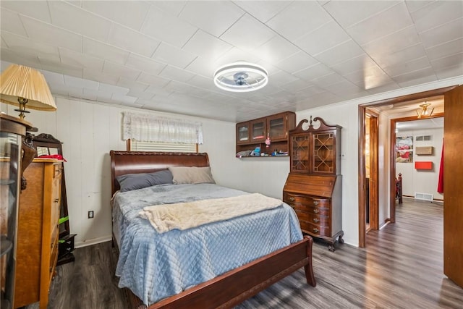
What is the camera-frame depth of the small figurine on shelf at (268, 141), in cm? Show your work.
Opposite edges: (267, 133), (267, 147)
Real span across the view ~ 30.2 cm
Span in pixels = 147 - 133 = 14 px
Focal length ~ 200 px
Distance from the camera = focal length * real span / span in pixels = 200 * 30.2 / 14 = 431.4 cm
